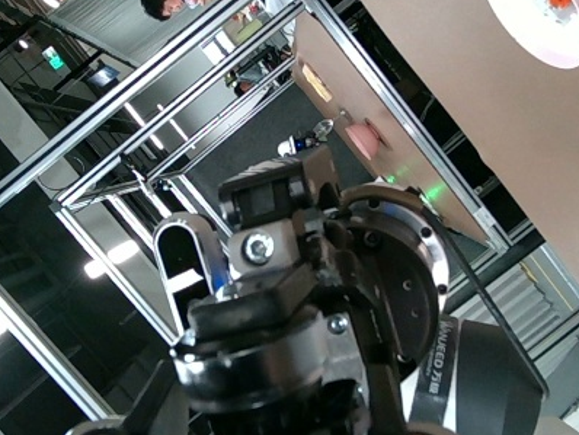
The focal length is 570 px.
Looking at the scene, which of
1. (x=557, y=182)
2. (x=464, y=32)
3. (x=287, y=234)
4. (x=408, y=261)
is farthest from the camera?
(x=557, y=182)

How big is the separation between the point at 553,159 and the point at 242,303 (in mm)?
995

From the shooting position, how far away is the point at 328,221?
196mm

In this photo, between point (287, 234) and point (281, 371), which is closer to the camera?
point (281, 371)

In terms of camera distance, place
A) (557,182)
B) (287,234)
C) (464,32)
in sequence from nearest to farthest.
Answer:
(287,234) → (464,32) → (557,182)

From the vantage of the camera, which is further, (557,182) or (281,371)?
(557,182)

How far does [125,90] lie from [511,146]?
0.965m

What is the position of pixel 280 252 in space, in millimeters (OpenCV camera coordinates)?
(-3, 10, 161)

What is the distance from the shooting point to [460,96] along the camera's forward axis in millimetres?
1194

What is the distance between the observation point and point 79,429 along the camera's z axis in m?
0.127

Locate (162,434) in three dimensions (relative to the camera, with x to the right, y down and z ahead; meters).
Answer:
(-0.031, 0.052, 0.140)

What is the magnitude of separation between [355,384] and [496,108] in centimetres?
102.4

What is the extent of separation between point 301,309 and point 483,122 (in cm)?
114.9

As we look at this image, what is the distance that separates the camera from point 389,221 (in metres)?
0.272

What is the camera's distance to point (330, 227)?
19.9cm

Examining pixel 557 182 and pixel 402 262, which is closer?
pixel 402 262

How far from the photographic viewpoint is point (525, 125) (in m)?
0.992

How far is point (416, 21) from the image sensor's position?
110.4cm

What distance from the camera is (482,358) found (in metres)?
0.383

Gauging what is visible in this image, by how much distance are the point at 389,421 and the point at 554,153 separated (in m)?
0.968

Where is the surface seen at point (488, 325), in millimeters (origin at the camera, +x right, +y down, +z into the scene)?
(144, 78, 405)

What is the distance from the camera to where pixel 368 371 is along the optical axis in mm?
150
